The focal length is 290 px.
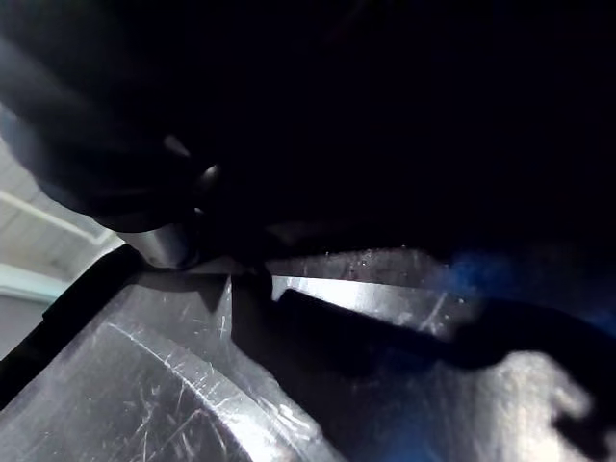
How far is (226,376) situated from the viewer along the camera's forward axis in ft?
0.298

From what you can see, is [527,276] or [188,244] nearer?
[527,276]

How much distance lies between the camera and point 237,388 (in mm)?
87

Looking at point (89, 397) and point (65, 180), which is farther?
point (89, 397)

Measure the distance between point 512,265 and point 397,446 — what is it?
0.046 metres

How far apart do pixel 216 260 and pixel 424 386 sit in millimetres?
78

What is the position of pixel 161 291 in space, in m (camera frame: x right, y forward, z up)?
(-0.061, 0.128, -0.022)

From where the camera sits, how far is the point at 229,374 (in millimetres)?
91

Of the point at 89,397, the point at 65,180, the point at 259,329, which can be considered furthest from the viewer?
the point at 89,397

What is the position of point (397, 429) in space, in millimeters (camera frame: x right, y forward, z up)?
(21, 62, -40)

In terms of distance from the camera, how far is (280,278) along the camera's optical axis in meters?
0.095

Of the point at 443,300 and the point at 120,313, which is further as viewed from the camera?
the point at 120,313

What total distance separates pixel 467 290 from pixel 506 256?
0.44 inches

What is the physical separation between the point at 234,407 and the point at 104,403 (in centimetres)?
7.4

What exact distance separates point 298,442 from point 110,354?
101mm

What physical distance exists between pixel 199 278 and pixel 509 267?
3.94 inches

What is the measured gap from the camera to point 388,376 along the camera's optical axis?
0.067 meters

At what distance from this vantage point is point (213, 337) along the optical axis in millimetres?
101

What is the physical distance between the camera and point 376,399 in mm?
66

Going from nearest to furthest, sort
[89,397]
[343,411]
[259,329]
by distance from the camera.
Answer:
[343,411] → [259,329] → [89,397]

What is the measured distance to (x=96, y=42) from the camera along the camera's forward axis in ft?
0.119

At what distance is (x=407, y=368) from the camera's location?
0.065m

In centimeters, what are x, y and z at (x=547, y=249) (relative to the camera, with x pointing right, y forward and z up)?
(5.2, 6.2, -0.2)
